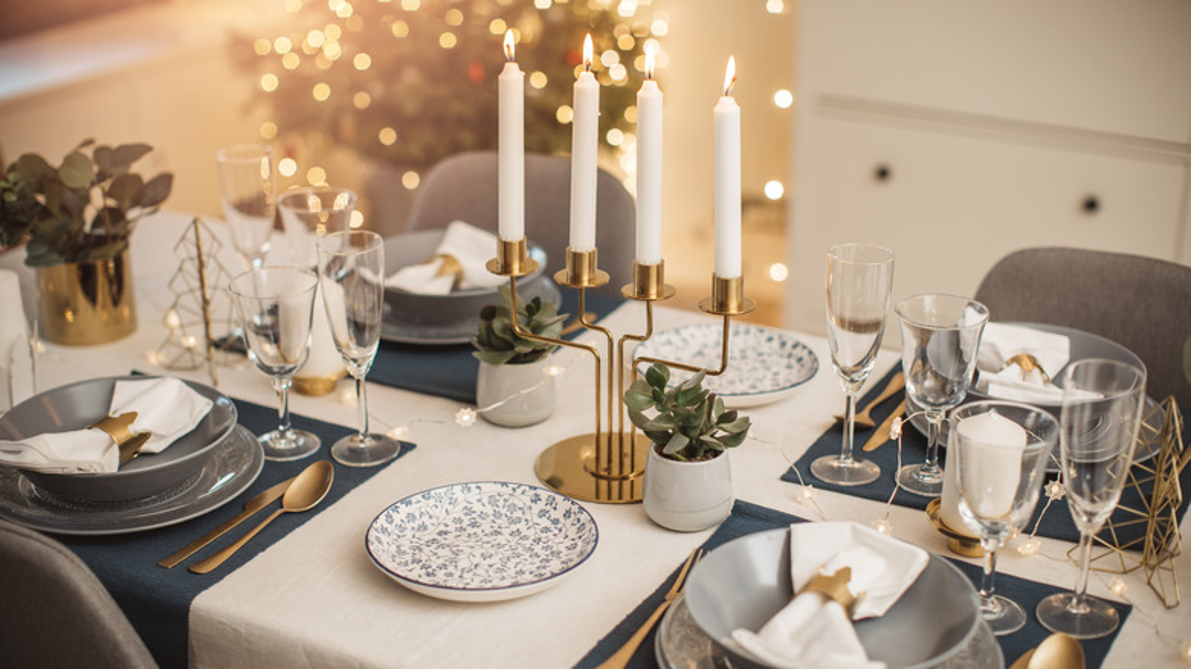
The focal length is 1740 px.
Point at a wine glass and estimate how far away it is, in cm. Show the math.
Position in the image: (1092, 478)
Edges: (1077, 637), (1107, 362)
Span in the image = √((1107 − 1077)² + (637 − 362)²) = 277 px
Actual span ≈ 21.0 cm
Distance from the camera = focal length × actual span / span in the image = 1740 × 21.0 / 277 = 131.9 cm
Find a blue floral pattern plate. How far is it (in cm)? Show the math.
Position in the image: (481, 539)
Edges: (365, 546), (597, 536)
Span in the image = √((597 − 365)² + (546 − 536)²) = 232 px
Actual span ≈ 20.0 cm
Distance from the camera = focal length × actual span / span in the image = 1740 × 20.0 / 232 = 150.0 cm
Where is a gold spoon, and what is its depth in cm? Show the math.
Position in the image: (289, 504)
Edges: (196, 573), (333, 468)
Span in the image = √((333 − 196)² + (573 − 468)²) = 173 px
Actual span ≈ 15.7 cm
Distance from the camera = focal length × actual span / span in the image = 1740 × 15.7 / 173 = 157.9 cm
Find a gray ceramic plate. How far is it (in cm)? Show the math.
Position in the image: (437, 304)
Edges: (385, 292), (538, 280)
Span in the image = √((538 − 385)² + (292 − 280)²) = 153 px
Actual span ≈ 17.0 cm
Distance from the camera = focal length × actual span / span in the image = 1740 × 17.0 / 153 = 193.3 cm
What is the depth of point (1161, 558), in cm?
144.1
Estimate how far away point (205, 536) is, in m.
1.504
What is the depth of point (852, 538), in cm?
139.8
